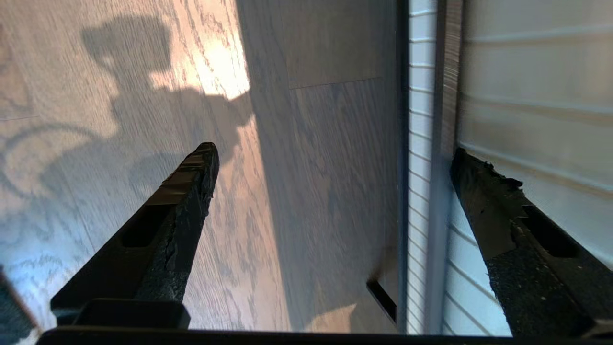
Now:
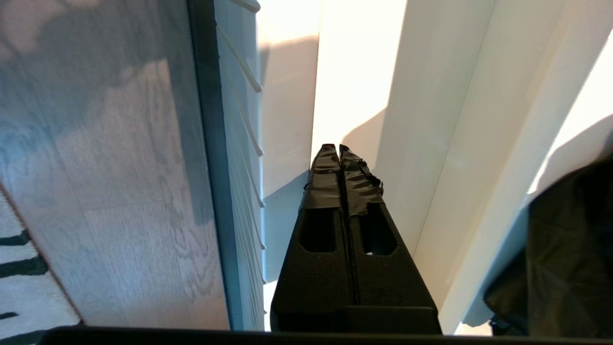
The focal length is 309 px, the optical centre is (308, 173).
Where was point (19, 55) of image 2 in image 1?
[66, 175]
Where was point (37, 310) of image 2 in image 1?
out of view
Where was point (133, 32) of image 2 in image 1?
[189, 128]
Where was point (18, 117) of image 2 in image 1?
[63, 245]
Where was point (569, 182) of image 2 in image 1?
out of view
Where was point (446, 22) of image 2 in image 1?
out of view
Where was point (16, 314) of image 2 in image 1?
out of view
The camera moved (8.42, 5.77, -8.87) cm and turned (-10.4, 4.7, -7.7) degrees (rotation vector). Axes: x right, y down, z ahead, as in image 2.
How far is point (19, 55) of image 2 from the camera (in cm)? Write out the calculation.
Same point in image 1: (66, 175)
Lens distortion: small
Corrected for the turn = (66, 175) rotated by (10.4, -4.7, 7.7) degrees = (21, 79)
Disparity in y = 79 - 55 = 24 px
Pixels from centre = 79 - 173 = -94 px
Depth = (focal length * move down - pixels from centre * move ahead) / disparity = (309 * 5.77 - (-94) * (-8.87)) / 24 = (1782.93 - 833.78) / 24 = 949.15 / 24 = 39.5 cm
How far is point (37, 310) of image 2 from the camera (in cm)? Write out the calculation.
Same point in image 1: out of view, so can't triangulate
Depth ~ 57.4 cm
